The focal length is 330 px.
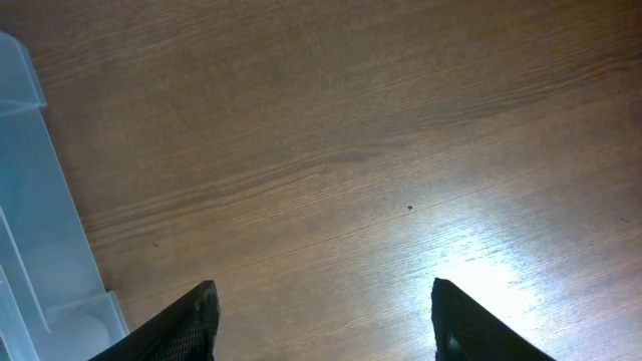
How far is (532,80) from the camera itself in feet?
1.186

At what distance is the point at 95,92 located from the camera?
1.088ft

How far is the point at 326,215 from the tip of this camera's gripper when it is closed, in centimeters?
26.4

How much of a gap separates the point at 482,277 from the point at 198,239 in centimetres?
32.6

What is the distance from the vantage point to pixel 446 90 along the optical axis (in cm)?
35.6

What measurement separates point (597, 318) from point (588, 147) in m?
0.208

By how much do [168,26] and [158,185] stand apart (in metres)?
0.164

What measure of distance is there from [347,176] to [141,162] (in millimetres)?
219

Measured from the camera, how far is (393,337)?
0.377 metres

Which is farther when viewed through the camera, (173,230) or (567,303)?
(567,303)

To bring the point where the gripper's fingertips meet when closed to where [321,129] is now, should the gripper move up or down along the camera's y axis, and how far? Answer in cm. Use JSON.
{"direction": "up", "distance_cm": 8.8}

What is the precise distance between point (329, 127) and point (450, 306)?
28.4cm

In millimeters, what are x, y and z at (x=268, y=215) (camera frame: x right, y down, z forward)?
(-54, 39, 354)

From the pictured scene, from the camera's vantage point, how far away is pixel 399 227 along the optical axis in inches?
14.39

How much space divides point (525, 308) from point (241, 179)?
36.5 cm

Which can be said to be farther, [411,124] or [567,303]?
[567,303]

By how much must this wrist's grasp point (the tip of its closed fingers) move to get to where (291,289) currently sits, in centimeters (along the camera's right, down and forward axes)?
(-3.0, 8.8, 26.9)

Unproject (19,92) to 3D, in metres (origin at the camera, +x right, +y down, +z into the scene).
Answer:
(-0.300, -0.087, 0.324)

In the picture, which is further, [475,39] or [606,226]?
[606,226]

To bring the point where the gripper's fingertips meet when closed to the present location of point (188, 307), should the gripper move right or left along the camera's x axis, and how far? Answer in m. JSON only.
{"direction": "left", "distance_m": 0.030}

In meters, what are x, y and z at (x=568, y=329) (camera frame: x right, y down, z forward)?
(0.303, 0.182, 0.391)

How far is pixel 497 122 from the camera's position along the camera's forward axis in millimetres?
363

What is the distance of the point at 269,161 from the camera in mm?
350

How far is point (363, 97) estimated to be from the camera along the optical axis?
13.80 inches

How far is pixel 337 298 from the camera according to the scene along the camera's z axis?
0.368 m
